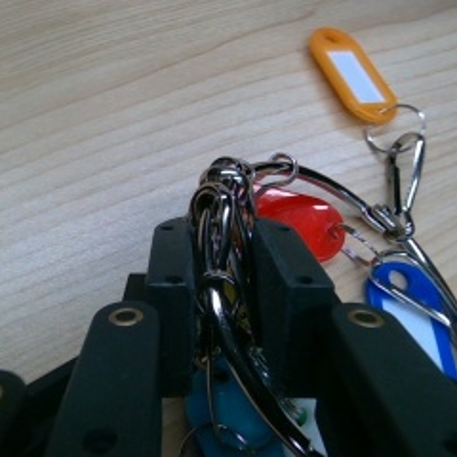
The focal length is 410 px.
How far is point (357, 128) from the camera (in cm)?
14.8
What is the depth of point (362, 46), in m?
0.165
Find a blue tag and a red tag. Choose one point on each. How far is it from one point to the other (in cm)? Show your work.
Blue tag: at (429, 332), depth ≈ 10.1 cm
Red tag: at (303, 212), depth ≈ 11.3 cm
Difference across the image ≈ 4.1 cm
Depth difference = 11.3 - 10.1 = 1.2 cm
Distance = √(difference across the image² + depth difference²) = √(4.1² + 1.2²) = 4.3 cm
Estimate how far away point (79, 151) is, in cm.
13.7
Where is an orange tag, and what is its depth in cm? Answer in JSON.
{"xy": [366, 98], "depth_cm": 15.1}
